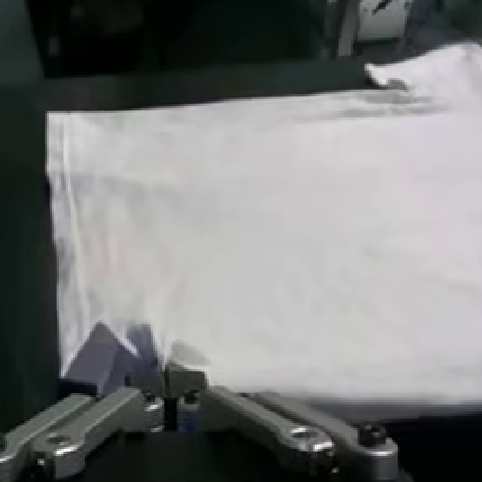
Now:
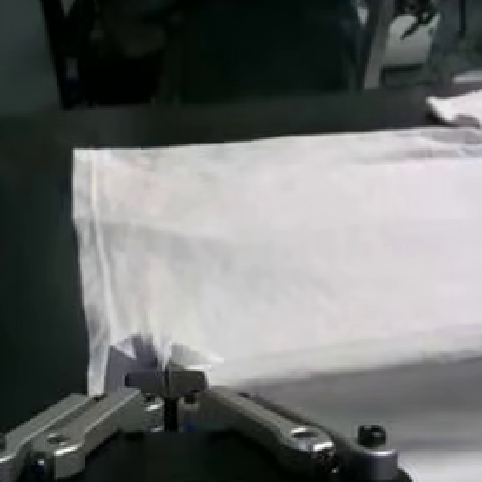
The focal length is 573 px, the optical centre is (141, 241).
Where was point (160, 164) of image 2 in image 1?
[125, 124]
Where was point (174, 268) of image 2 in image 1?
[133, 210]
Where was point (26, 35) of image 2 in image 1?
[9, 13]
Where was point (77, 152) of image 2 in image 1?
[50, 115]
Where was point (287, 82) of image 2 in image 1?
[257, 55]
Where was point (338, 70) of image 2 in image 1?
[305, 43]
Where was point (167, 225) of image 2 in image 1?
[129, 175]
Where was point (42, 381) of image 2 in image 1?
[21, 297]
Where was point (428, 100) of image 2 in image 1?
[366, 66]
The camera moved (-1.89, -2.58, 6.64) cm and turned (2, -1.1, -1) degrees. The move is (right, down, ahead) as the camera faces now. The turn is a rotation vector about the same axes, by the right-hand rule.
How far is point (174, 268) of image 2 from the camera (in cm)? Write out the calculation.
Match in image 1: (133, 210)
Lens distortion: small
Corrected for the turn = (133, 210) rotated by (-2, 1.1, 1) degrees = (144, 230)
Parallax in y = 230 - 268 = -38 px
Pixels from centre = 230 - 241 = -11 px
Depth = (focal length · move down - pixels from centre · move ahead) / parallax = (573 · (-2.58) - (-11) · 6.64) / (-38) = (-1478.34 - (-73.04)) / (-38) = -1405.3 / (-38) = 37.0 cm
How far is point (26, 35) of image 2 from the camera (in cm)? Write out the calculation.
Match in image 1: (9, 13)
Lens distortion: small
Corrected for the turn = (9, 13) rotated by (-2, 1.1, 1) degrees = (26, 35)
Parallax in x = 26 - 26 = 0 px, too small to triangulate
Depth ≈ 330.1 cm
